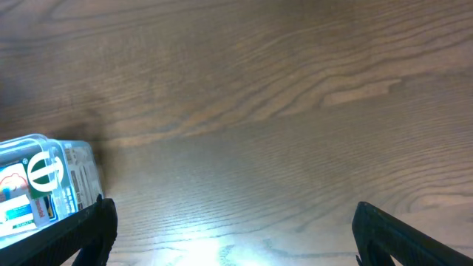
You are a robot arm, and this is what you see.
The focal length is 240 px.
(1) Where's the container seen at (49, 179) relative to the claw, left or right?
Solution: I'd say left.
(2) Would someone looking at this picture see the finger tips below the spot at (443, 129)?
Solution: Yes.
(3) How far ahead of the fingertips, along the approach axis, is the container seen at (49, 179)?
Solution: About 0.196 m along the axis.
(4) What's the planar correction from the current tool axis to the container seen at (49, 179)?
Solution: Move 0.255 m to the left and 0.124 m down.
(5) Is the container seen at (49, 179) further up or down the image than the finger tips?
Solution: The container seen at (49, 179) is further up in the image.
